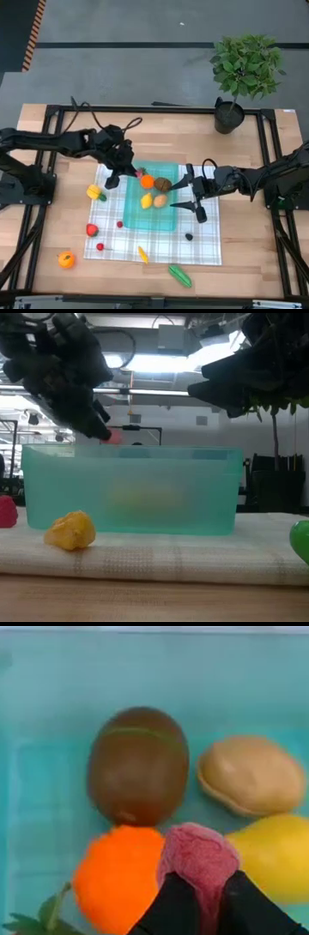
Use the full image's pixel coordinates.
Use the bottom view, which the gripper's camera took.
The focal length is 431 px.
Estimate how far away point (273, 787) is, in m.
0.222
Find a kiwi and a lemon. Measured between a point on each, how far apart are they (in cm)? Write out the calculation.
Kiwi: pixel (137, 764), depth ≈ 20.3 cm
Lemon: pixel (285, 857), depth ≈ 19.8 cm
Offset across the image ≈ 8.1 cm
Depth offset = 20.3 − 19.8 = 0.5 cm
Straight-line distance = √(offset across the image² + depth offset²) = √(8.1² + 0.5²) = 8.1 cm
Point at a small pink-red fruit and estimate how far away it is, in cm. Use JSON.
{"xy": [198, 854], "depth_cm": 10.6}
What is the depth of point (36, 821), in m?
0.231
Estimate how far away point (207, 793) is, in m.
0.236
